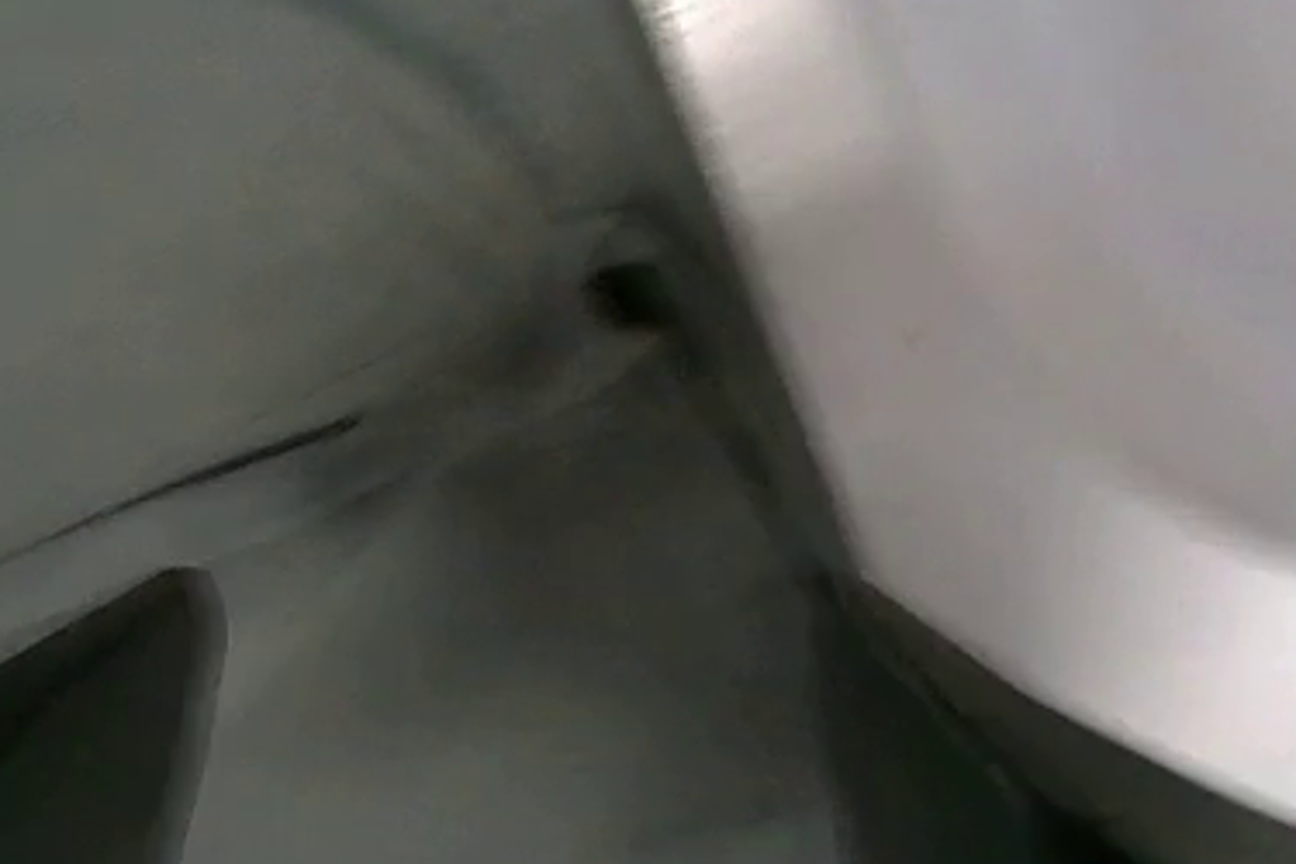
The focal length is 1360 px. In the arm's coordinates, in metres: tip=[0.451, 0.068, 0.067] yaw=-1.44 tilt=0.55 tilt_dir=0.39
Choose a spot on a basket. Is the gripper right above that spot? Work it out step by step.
Basket: pixel (1194, 122)
Going straight down, the gripper lands at: (584, 441)
Gap right in the picture ≈ 0.078 m
Gap up in the picture ≈ 0.048 m
Picture right, in the arm's axes = (cos(yaw), sin(yaw)) = (cos(-1.44), sin(-1.44)) = (0.130, -0.991)
Picture up, in the arm's axes = (-sin(yaw), cos(yaw)) = (0.991, 0.130)
Move = gap right × picture right + gap up × picture up = 0.078 × (0.130, -0.991) + 0.048 × (0.991, 0.130) = (0.058, -0.071) m
Target = tip + move = (0.451, 0.068) + (0.058, -0.071) = (0.509, -0.003) m
Length of the move = √(0.058² + (-0.071)²) = 0.092 m
Lined up (within 0.02 m)? 0.092 ≥ 0.02, so no
